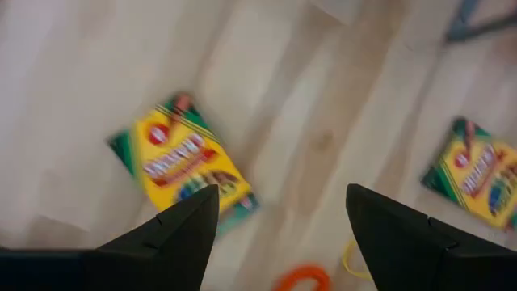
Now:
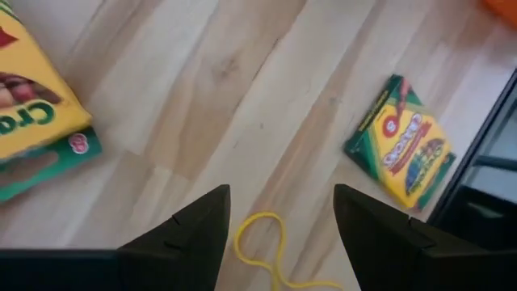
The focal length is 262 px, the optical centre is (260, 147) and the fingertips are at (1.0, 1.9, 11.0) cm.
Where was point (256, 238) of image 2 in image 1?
[357, 257]
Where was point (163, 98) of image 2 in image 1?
[287, 167]
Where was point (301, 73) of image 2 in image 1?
[377, 131]
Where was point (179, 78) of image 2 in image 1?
[296, 153]
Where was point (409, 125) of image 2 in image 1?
[483, 155]
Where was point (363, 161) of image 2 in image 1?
[440, 189]
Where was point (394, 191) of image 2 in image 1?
[478, 212]
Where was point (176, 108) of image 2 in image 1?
[295, 172]
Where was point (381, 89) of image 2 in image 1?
[447, 130]
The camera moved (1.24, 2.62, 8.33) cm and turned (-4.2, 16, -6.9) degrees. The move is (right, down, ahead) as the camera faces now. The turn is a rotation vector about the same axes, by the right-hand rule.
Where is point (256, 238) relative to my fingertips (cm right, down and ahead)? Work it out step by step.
Match in image 1: (357, 257)
Lens distortion: small, but the point shifts too little to triangulate reliably
Depth: about 19.0 cm
Right of the camera = (x - centre x) * depth / focal length = (256 - 260) * 19.0 / 262 = -0.3 cm
Down from the camera = (y - centre y) * depth / focal length = (238 - 147) * 19.0 / 262 = 6.6 cm
Offset = (right, down, depth) - fingertips = (-0.3, 6.6, 19.0) - (1.0, 1.9, 11.0) = (-1.3, 4.7, 8.0) cm
Between the fingers? no
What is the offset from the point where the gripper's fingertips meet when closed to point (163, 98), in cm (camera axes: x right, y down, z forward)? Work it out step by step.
Match in image 1: (287, 167)
Lens distortion: small
With the camera's turn undone = (287, 167) rotated by (4.2, -16, 6.9) degrees = (212, 146)
Parallax in x = 212 - 163 = 49 px
Pixels from centre = 212 - 260 = -48 px
Depth = (focal length * move right - pixels from centre * move ahead) / parallax = (262 * 1.24 - (-48) * 8.33) / 49 = (324.88 - (-399.84)) / 49 = 724.72 / 49 = 14.8 cm
Right of the camera = (x - centre x) * depth / focal length = (163 - 260) * 14.8 / 262 = -5.5 cm
Down from the camera = (y - centre y) * depth / focal length = (98 - 147) * 14.8 / 262 = -2.8 cm
Offset = (right, down, depth) - fingertips = (-5.5, -2.8, 14.8) - (1.0, 1.9, 11.0) = (-6.5, -4.7, 3.8) cm
Between the fingers? no
